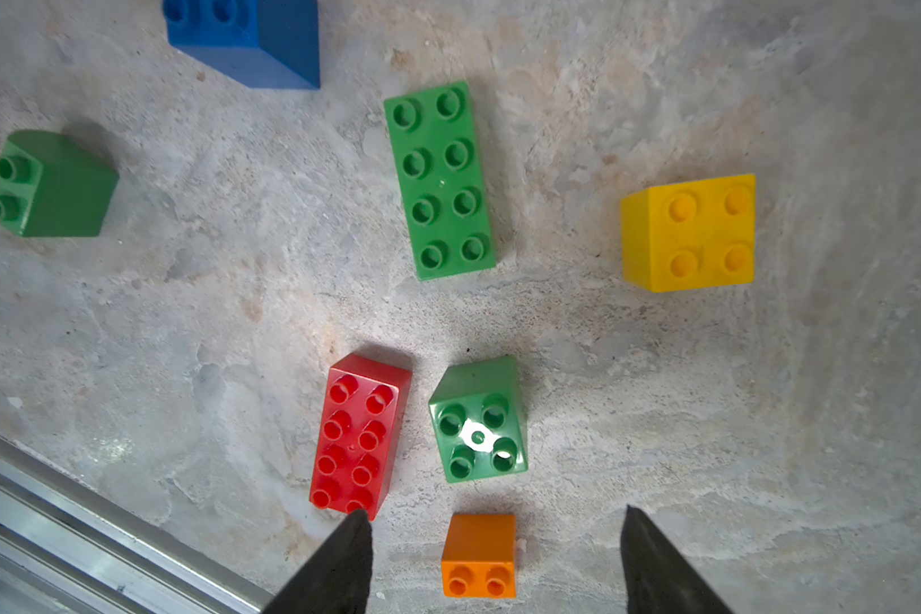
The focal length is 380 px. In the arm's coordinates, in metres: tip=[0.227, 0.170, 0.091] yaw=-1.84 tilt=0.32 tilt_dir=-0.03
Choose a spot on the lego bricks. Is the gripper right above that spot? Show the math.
Lego bricks: pixel (439, 179)
Where the gripper would land: (502, 438)
Offset right in the picture ≈ -0.026 m
Offset up in the picture ≈ 0.088 m
Picture right, in the arm's axes = (cos(yaw), sin(yaw)) = (cos(-1.84), sin(-1.84)) = (-0.266, -0.964)
Picture up, in the arm's axes = (-sin(yaw), cos(yaw)) = (0.964, -0.266)
Move = offset right × picture right + offset up × picture up = -0.026 × (-0.266, -0.964) + 0.088 × (0.964, -0.266) = (0.092, 0.002) m
Goal = tip + move = (0.227, 0.170) + (0.092, 0.002) = (0.319, 0.172) m
Length of the move = √(0.092² + 0.002²) = 0.092 m
Lined up (within 0.02 m)? 0.092 ≥ 0.02, so no
